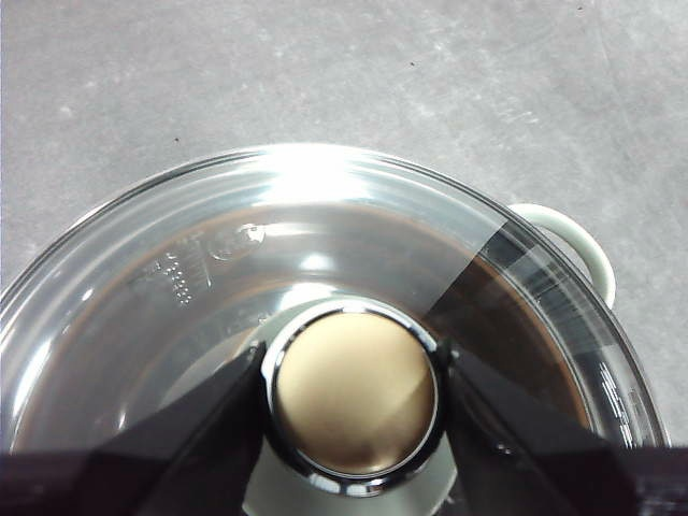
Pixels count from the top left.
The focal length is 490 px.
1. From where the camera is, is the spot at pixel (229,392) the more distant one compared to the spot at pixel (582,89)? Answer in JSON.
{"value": false}
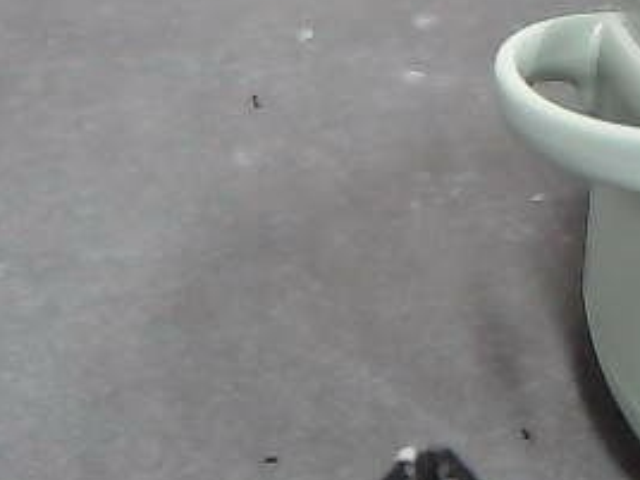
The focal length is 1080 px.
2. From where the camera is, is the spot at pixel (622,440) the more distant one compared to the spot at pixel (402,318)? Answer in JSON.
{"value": false}
